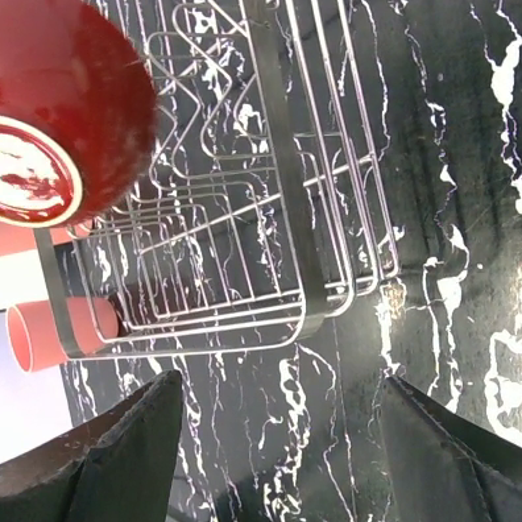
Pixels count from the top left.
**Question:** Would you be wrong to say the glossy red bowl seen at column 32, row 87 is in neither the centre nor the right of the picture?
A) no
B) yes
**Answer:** A) no

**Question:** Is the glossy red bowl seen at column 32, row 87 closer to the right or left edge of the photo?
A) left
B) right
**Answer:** A) left

